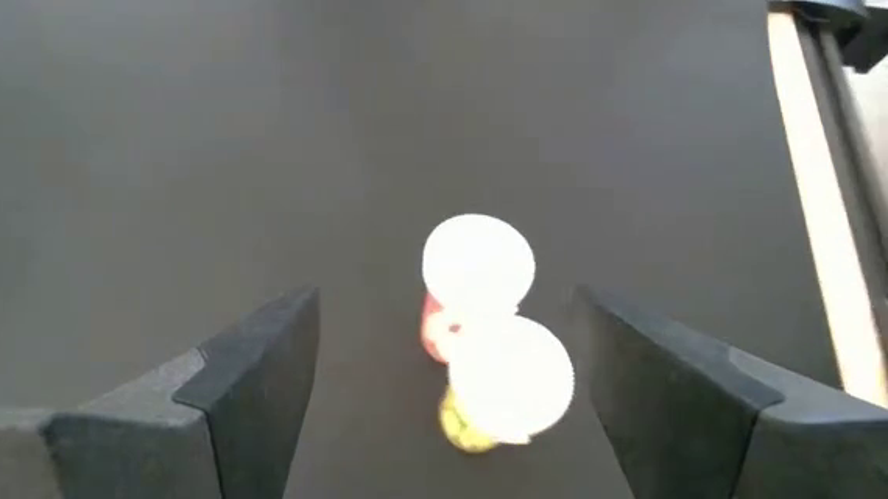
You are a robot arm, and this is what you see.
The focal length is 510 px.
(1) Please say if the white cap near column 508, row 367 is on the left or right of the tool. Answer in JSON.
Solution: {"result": "right"}
